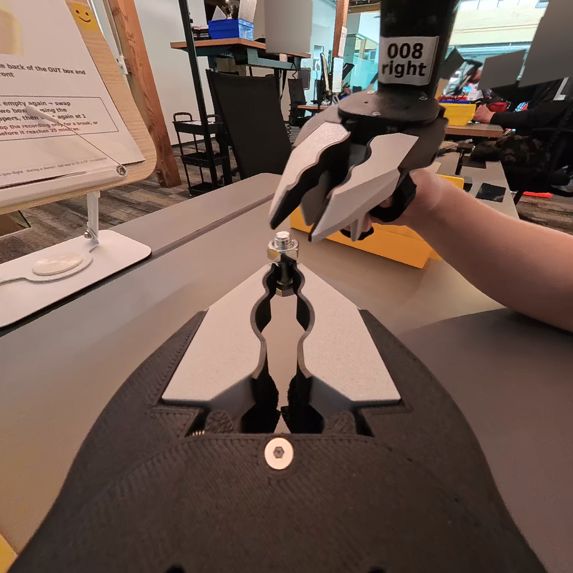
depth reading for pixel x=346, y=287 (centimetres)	36.0
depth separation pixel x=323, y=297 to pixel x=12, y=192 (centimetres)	13.9
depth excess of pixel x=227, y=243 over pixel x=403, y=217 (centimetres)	19.9
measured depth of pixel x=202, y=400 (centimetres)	6.4
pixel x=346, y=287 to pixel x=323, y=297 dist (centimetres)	26.8
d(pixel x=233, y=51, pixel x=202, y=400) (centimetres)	275.1
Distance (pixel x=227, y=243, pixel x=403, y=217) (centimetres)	31.1
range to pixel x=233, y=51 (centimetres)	196.2
